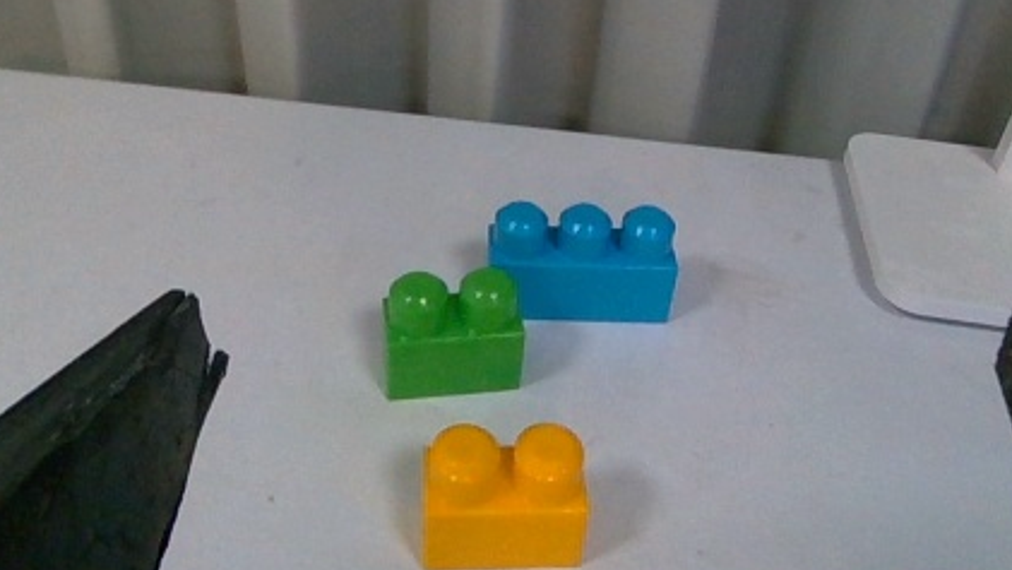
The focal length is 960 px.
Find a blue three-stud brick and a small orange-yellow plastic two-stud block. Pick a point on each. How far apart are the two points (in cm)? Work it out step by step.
Blue three-stud brick: at (582, 268), depth: about 48.4 cm
Small orange-yellow plastic two-stud block: at (501, 506), depth: about 36.4 cm
Gap across the image: about 8.6 cm
Depth gap = 48.4 - 36.4 = 12.0 cm
Total distance = sqrt(gap across the image^2 + depth gap^2) = sqrt(8.6^2 + 12.0^2) = 14.8 cm
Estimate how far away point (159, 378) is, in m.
0.086
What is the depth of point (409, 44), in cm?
73.7
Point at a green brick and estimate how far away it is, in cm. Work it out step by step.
Location: (453, 345)
Opposite edges: (388, 337), (523, 328)
Size in pixels = sqrt((523 - 388)^2 + (337 - 328)^2) = 135 px
True size: about 6.2 cm
Depth = focal length * true size / size in pixels = 960 * 6.2 / 135 = 44.1 cm
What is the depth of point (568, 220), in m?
0.484
